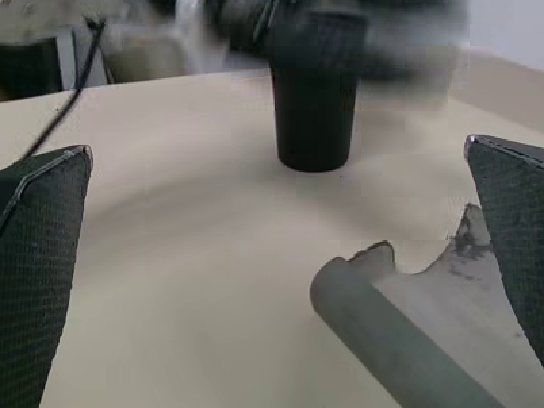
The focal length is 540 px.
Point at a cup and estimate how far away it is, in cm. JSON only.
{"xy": [315, 104], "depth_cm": 40.0}
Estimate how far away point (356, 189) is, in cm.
39.7
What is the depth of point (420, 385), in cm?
21.7
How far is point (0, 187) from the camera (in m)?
0.073
